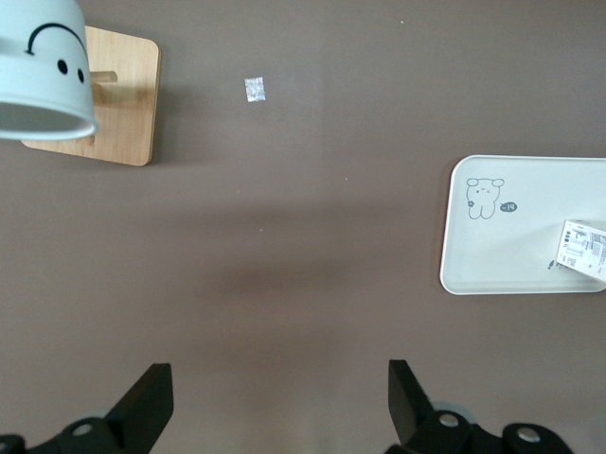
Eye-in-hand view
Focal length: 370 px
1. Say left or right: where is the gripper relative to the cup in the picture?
right
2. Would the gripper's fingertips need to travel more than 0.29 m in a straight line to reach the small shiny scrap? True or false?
true
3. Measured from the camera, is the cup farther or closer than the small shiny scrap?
closer
